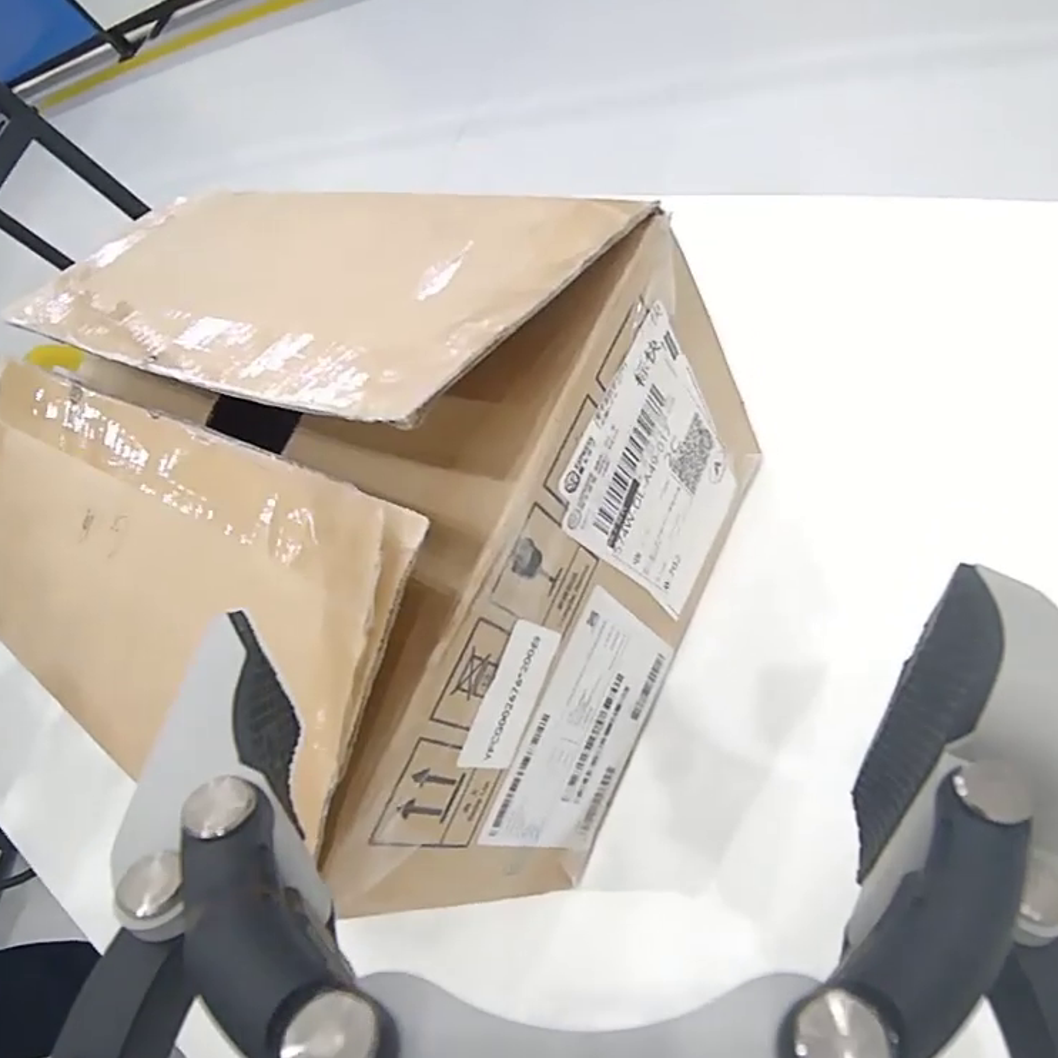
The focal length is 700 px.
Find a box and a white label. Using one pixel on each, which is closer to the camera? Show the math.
Box: pixel (516, 374), depth ≈ 22.0 cm
White label: pixel (605, 683), depth ≈ 28.6 cm
Compare the depths: 22.0 < 28.6
Closer to the camera: box
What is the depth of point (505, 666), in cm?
22.6
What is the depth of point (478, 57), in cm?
176.4
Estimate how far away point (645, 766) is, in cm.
31.9
